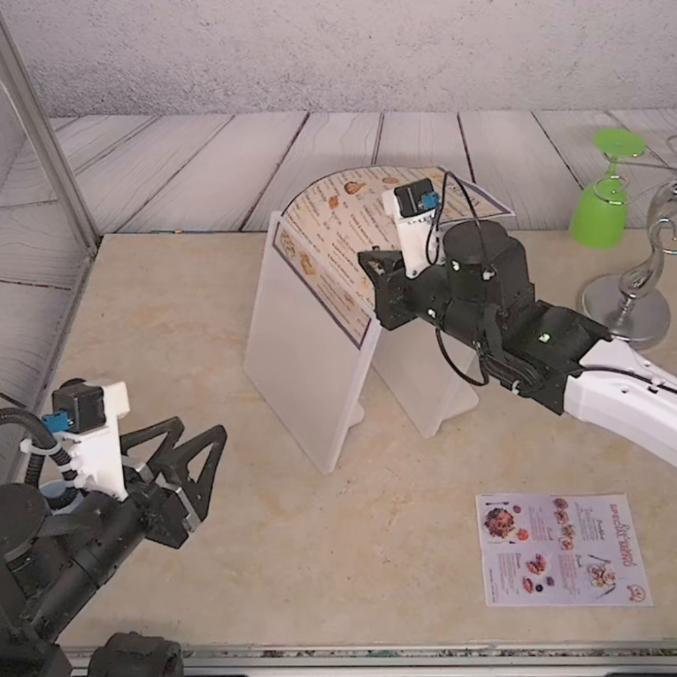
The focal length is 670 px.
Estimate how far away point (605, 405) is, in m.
0.531
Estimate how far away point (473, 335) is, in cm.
61.1
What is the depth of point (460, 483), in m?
0.926
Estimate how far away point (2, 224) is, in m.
0.986
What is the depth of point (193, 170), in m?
1.161
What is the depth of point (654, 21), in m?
0.967
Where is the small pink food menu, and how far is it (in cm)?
(565, 549), 87.1 cm
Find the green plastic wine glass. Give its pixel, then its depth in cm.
(599, 209), 102.9 cm
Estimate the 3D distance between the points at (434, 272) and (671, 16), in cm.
60.0
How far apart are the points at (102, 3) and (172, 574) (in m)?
0.781
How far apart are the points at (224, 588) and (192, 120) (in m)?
0.705
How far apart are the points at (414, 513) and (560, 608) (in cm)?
21.2
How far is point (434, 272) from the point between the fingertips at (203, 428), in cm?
26.6
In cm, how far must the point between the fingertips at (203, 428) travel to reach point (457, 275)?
27.0
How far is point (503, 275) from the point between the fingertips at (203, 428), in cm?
30.4
